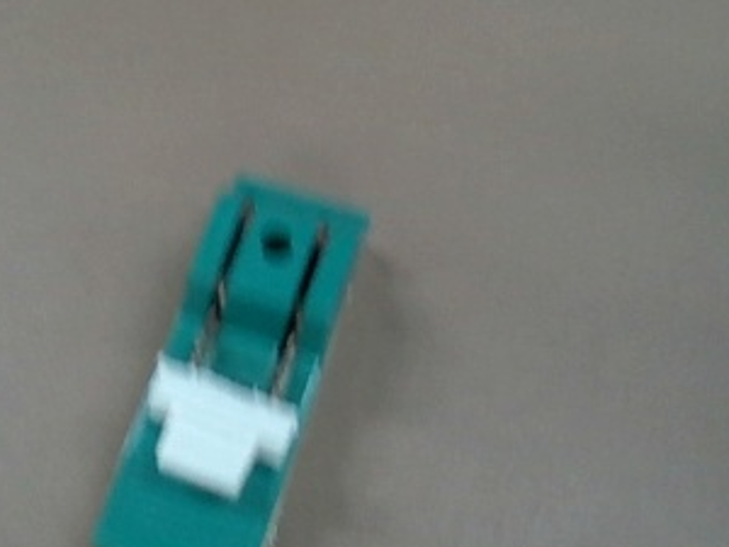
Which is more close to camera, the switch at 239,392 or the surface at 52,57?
The switch at 239,392.
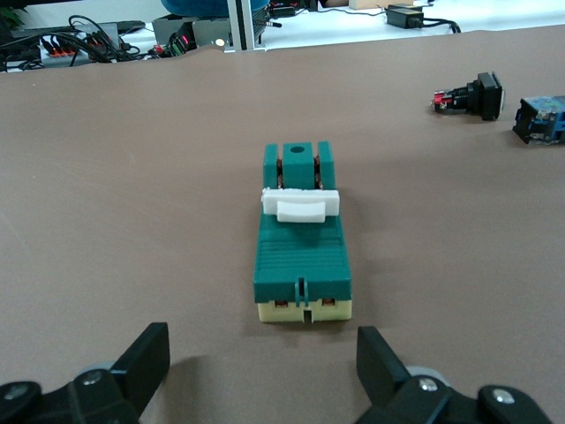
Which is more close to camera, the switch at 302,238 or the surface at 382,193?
The switch at 302,238.
